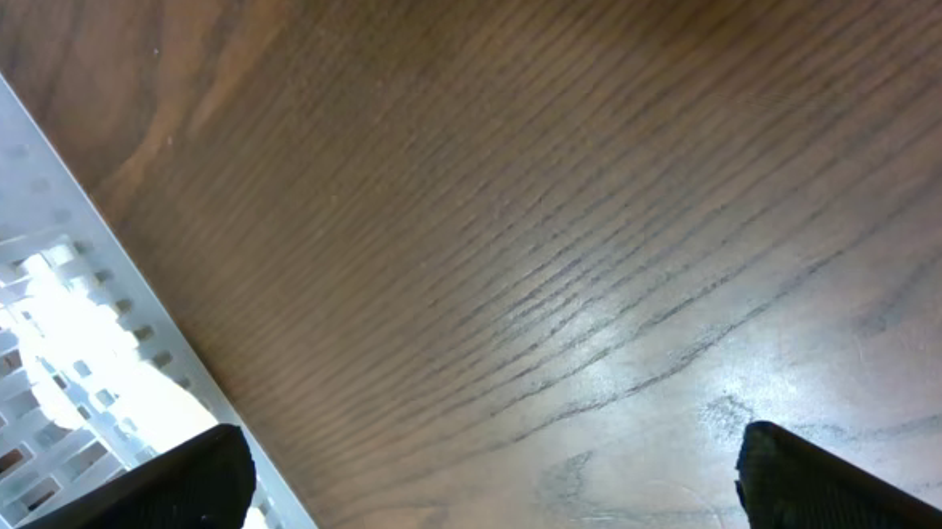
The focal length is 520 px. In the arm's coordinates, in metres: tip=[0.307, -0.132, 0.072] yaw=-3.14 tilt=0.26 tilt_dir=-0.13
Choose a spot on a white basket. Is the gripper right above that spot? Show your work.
White basket: at (96, 385)
Going straight down, the gripper lands at: (552, 286)
Error right in the image ≈ -0.167 m
Error up in the image ≈ -0.046 m
Image right, in the arm's axes = (cos(yaw), sin(yaw)) = (cos(-3.14), sin(-3.14)) = (-1.000, -0.002)
Image up, in the arm's axes = (-sin(yaw), cos(yaw)) = (0.002, -1.000)
Move = error right · image right + error up · image up = -0.167 · (-1.000, -0.002) + (-0.046) · (0.002, -1.000) = (0.167, 0.046) m
Goal = tip + move = (0.307, -0.132) + (0.167, 0.046) = (0.474, -0.086) m
Distance to move = √(0.167² + 0.046²) = 0.173 m
Lined up (within 0.02 m)? 0.173 ≥ 0.02, so no
